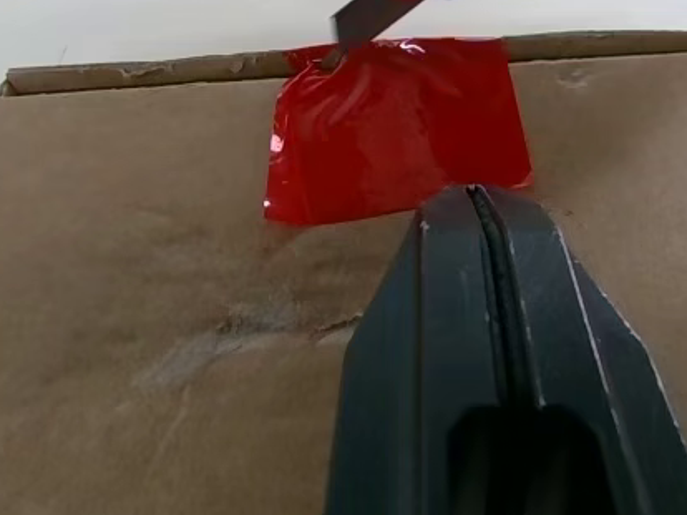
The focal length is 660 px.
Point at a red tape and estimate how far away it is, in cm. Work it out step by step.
Pixel: (397, 125)
Opposite edges: (271, 141), (519, 114)
Apparent span = sqrt((519 - 271)^2 + (141 - 114)^2) = 249 px
Actual span: about 4.3 cm
Distance from the camera = focal length * actual span / apparent span = 660 * 4.3 / 249 = 11.4 cm
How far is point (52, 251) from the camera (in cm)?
10.2
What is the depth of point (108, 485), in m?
0.081
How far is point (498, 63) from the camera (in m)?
0.122
